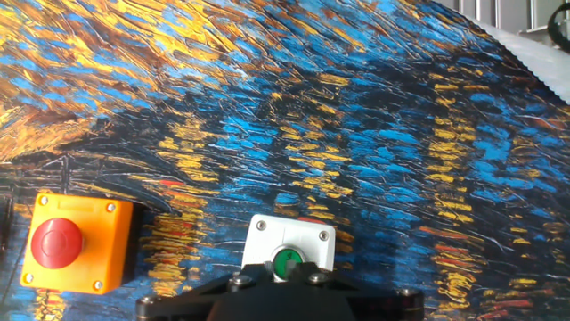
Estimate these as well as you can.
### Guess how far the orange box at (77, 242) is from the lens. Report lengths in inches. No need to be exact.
12 inches.

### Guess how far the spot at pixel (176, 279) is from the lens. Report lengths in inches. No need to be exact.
15 inches.

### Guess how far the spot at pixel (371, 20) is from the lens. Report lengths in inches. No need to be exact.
17 inches.

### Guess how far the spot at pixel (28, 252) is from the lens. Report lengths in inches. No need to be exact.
13 inches.

